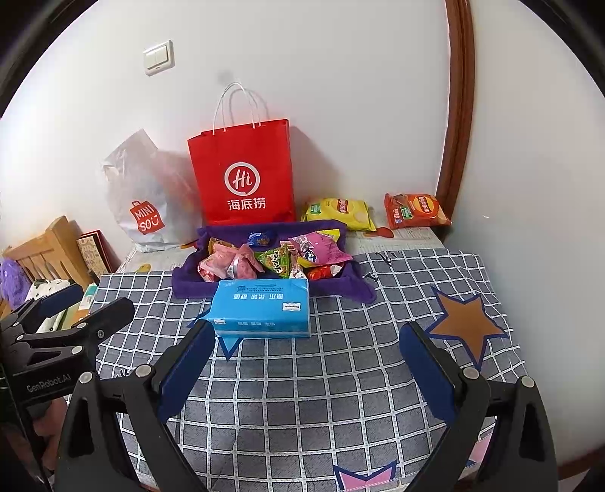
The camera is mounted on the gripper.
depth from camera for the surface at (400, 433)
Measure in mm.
224
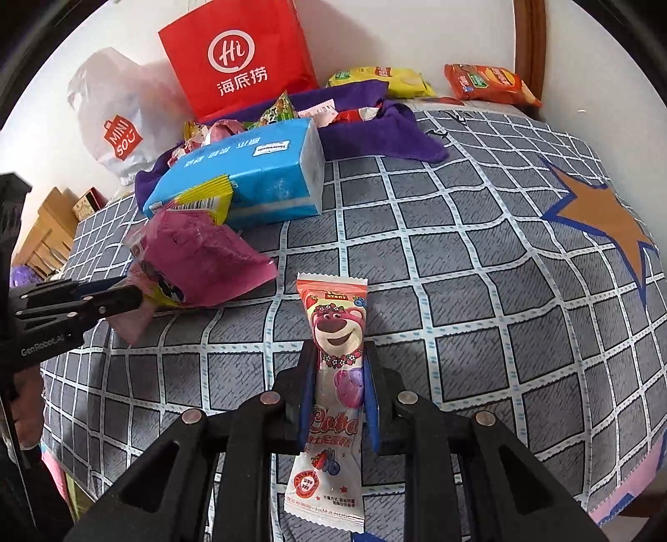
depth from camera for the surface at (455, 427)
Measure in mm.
64
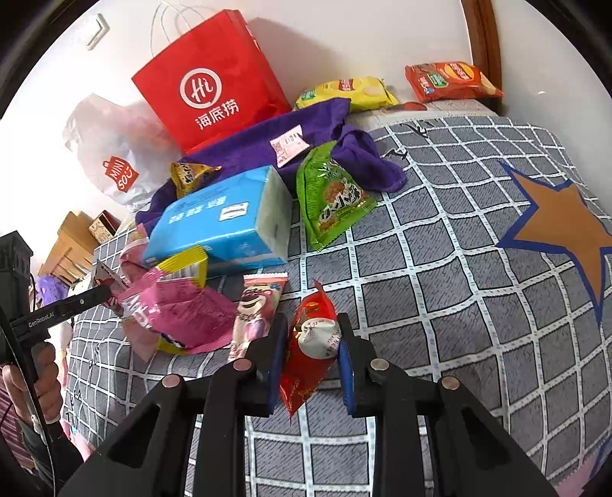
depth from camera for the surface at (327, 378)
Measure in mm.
136
